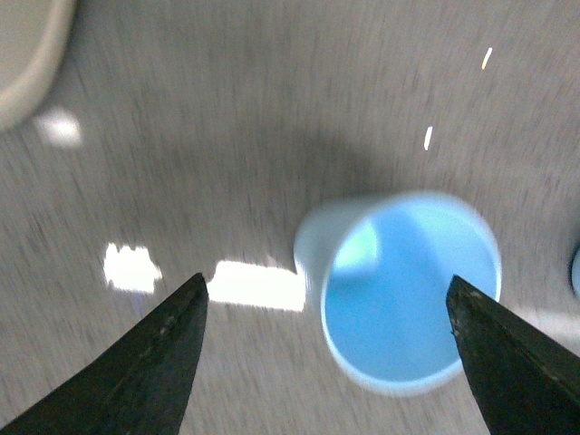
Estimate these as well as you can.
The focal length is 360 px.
**Question:** how far away is point (420, 152) from the camera in this shot
[centimetres] Roughly is fine. Leave out the unit.
**Answer:** 22

**Question:** how far away is point (278, 199) from the camera in this shot
[centimetres] Roughly is fine. Leave out the unit.
**Answer:** 20

**Question:** how far away is point (265, 81) from the camera in this shot
[centimetres] Roughly is fine. Leave out the unit.
**Answer:** 19

**Question:** how far away is point (73, 298) from the camera in this shot
[centimetres] Roughly is fine. Leave out the unit.
**Answer:** 18

**Question:** how far away is point (248, 86) from the camera in this shot
[centimetres] Roughly is fine. Leave out the unit.
**Answer:** 19

**Question:** how far away is point (332, 387) from the camera in this shot
[centimetres] Roughly is fine. Leave out the unit.
**Answer:** 22

